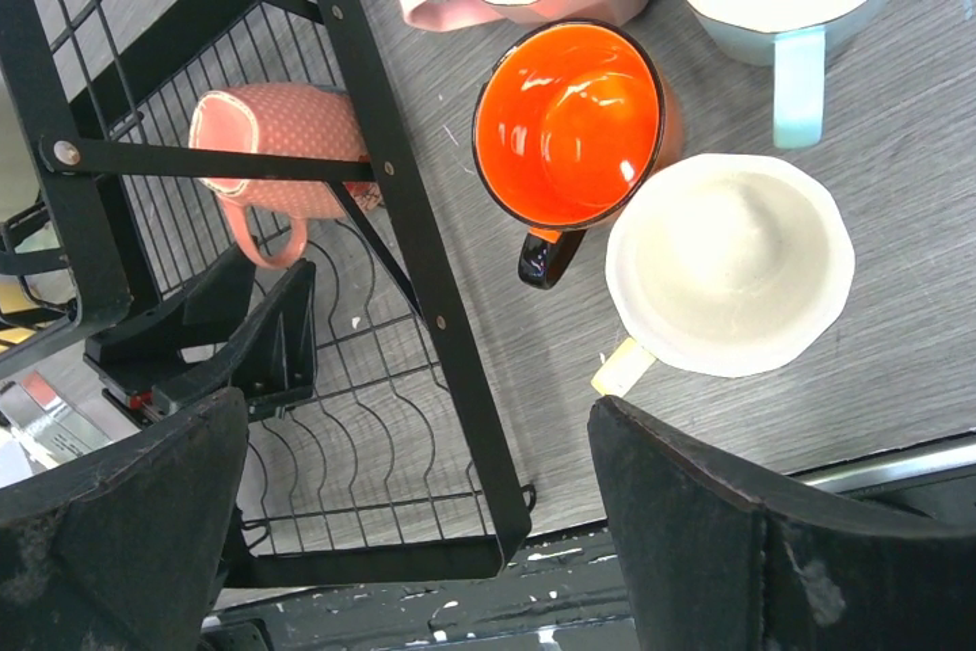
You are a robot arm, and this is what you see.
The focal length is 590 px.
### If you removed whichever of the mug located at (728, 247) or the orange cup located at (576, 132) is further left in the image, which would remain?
the mug

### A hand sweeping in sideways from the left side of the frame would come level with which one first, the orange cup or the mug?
the orange cup

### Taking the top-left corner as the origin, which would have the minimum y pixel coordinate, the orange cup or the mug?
the orange cup

